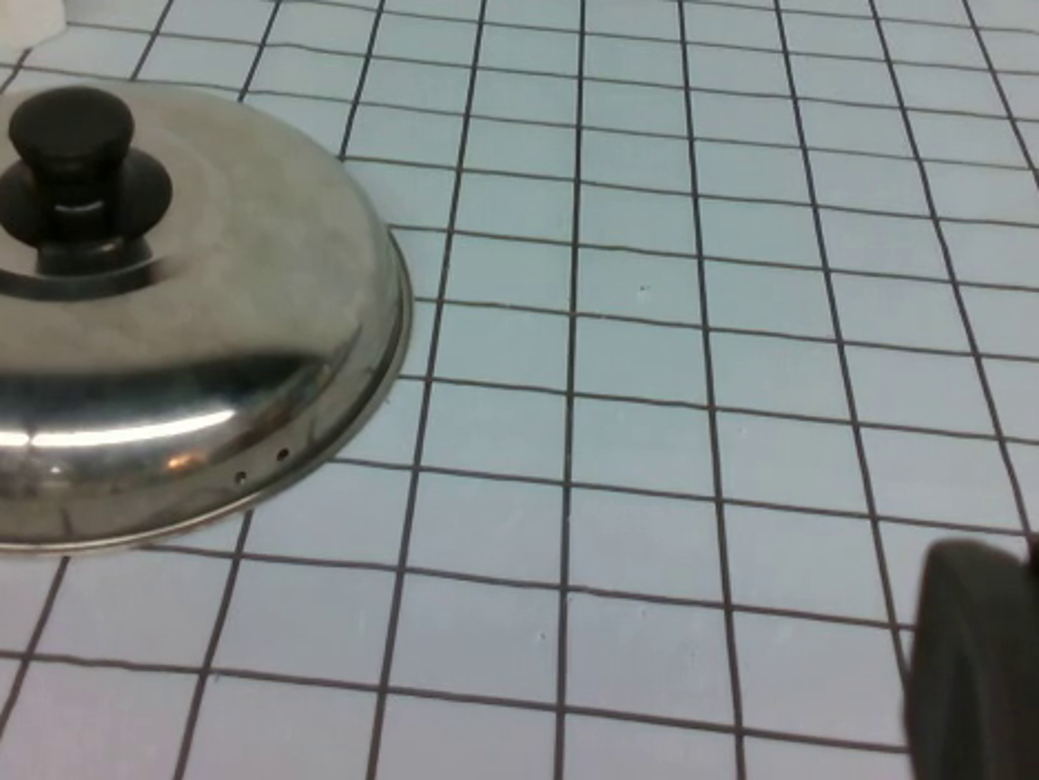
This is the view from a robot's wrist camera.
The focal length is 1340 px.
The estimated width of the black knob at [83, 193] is 46 millimeters.
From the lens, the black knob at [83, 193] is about 409 millimeters away.
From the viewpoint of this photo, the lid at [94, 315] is 399 millimeters away.
